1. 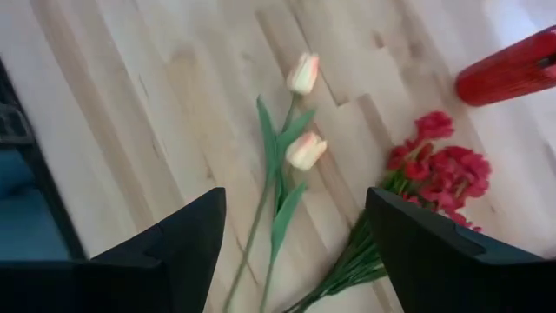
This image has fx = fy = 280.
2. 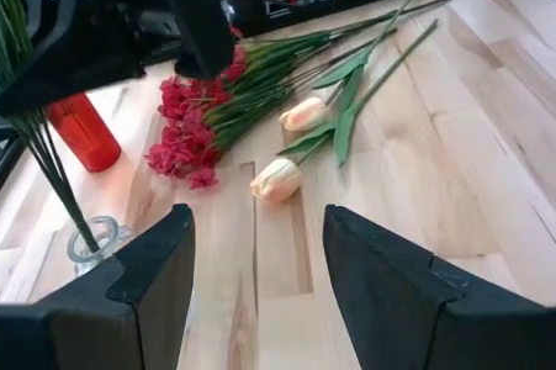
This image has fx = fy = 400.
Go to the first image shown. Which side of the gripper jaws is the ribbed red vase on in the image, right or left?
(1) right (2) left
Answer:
1
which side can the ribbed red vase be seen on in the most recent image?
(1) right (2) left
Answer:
2
